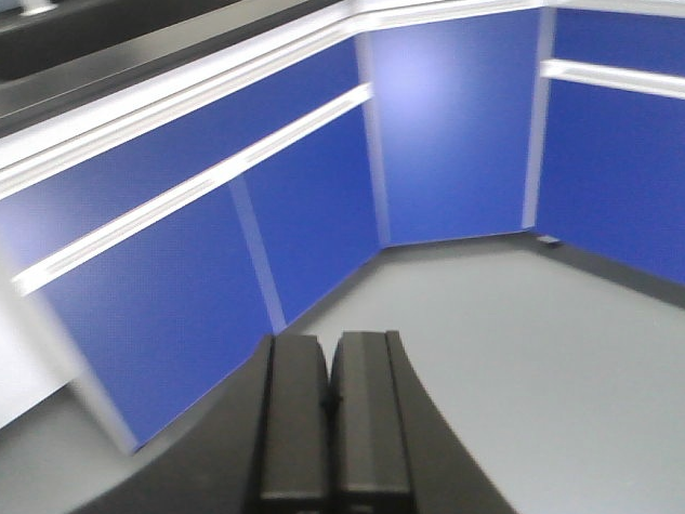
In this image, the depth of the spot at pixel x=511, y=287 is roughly 1362 mm.
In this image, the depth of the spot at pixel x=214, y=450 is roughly 79 mm.
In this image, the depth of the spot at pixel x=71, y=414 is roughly 1219 mm.
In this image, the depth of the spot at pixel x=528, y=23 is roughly 1072 mm.
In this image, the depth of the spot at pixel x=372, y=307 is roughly 1379 mm.
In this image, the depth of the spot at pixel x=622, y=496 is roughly 938 mm.
